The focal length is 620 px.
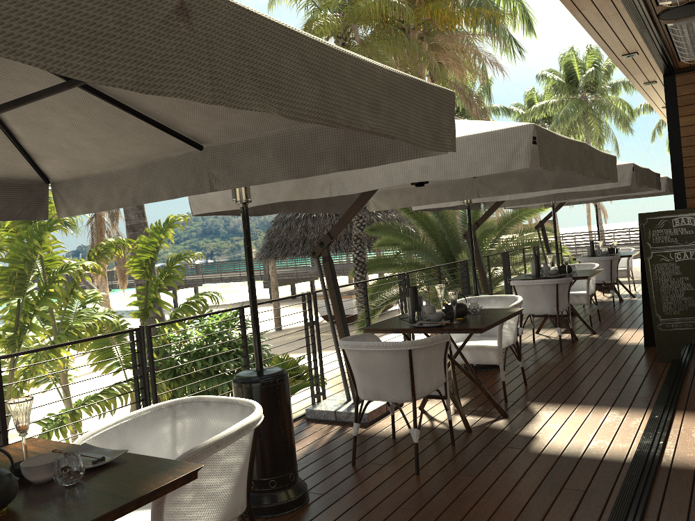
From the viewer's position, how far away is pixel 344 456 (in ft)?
13.2

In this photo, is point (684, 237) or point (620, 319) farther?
point (620, 319)

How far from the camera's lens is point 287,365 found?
35.5 ft

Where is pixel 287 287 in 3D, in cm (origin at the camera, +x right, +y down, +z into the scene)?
(-558, 249, 5765)

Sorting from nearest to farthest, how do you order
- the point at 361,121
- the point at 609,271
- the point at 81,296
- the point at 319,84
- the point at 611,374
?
the point at 319,84 < the point at 361,121 < the point at 611,374 < the point at 609,271 < the point at 81,296

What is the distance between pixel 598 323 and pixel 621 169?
9.54ft

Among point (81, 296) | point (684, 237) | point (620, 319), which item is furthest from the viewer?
point (81, 296)

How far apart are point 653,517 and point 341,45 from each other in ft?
42.5

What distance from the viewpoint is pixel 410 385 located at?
367 centimetres

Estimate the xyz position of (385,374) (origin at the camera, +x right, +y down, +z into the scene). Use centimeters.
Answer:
(23, 67, 366)

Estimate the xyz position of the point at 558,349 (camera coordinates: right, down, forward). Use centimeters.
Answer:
(230, 97, 673)

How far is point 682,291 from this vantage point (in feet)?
18.8

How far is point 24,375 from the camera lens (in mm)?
7816

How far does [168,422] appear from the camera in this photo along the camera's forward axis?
8.66 feet

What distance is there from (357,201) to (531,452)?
2232mm

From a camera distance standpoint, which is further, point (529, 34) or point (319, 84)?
point (529, 34)

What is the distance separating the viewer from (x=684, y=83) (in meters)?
6.97

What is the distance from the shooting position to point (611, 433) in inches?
157

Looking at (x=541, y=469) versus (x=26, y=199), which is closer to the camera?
(x=26, y=199)

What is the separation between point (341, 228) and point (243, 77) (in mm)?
3784

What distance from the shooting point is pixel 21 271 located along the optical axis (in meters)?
7.64

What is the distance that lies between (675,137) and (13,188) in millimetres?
6805

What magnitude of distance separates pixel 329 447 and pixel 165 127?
257 cm
